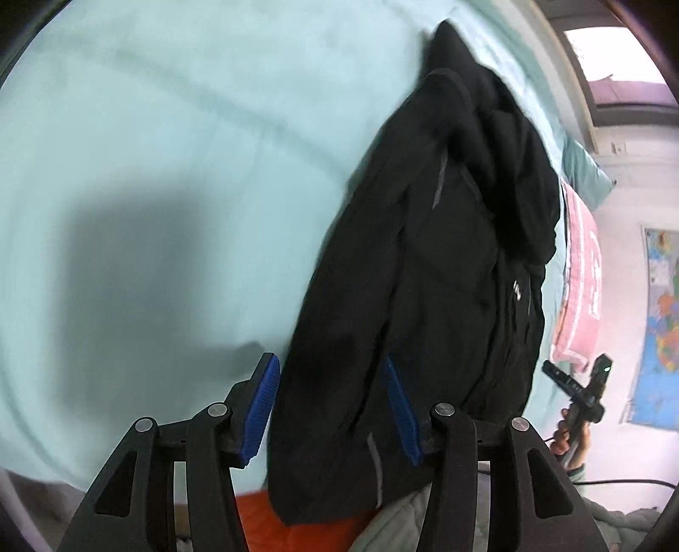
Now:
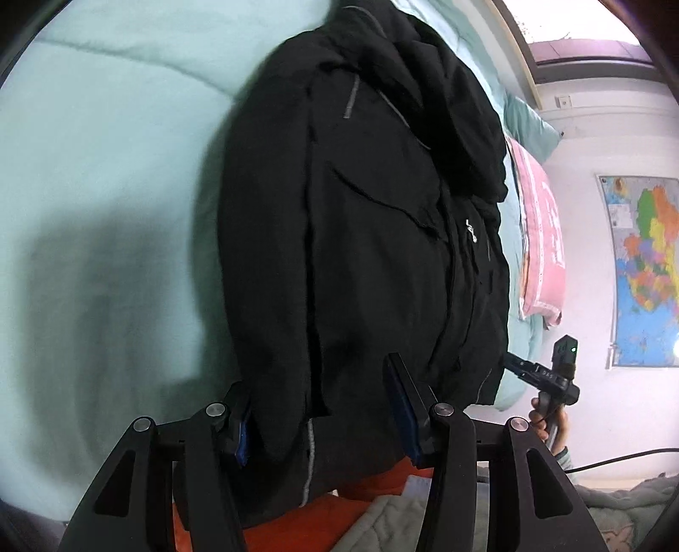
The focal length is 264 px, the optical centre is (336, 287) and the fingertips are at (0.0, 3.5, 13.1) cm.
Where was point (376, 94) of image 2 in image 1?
[458, 172]
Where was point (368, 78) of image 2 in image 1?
[454, 154]
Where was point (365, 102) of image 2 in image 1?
[449, 186]
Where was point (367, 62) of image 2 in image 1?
[455, 140]
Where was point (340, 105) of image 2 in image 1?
[430, 195]
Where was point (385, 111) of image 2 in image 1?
[464, 193]
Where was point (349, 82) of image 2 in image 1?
[439, 164]
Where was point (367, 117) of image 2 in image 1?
[449, 201]
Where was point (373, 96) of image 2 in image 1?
[455, 175]
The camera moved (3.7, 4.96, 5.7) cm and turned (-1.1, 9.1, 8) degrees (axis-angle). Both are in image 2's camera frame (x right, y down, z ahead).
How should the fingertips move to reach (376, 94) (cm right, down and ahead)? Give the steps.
Same point in image 1: (458, 172)
Lens distortion: too large to triangulate
Depth by eye ≈ 18.6 cm
Right of the camera ≈ 3.5 cm
Down from the camera ≈ -17.2 cm
From the fingertips = (right, down, depth) - fingertips = (3.5, -17.2, 18.6) - (0.0, 3.5, 13.1) = (3.5, -20.7, 5.5) cm
If I closed now, would that point be between the fingertips? no
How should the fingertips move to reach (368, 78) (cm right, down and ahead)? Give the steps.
Same point in image 1: (454, 154)
Lens distortion: too large to triangulate
Depth by eye ≈ 17.7 cm
Right of the camera ≈ 2.9 cm
Down from the camera ≈ -18.4 cm
From the fingertips = (right, down, depth) - fingertips = (2.9, -18.4, 17.7) - (0.0, 3.5, 13.1) = (2.9, -21.9, 4.6) cm
If I closed now, would that point be between the fingertips? no
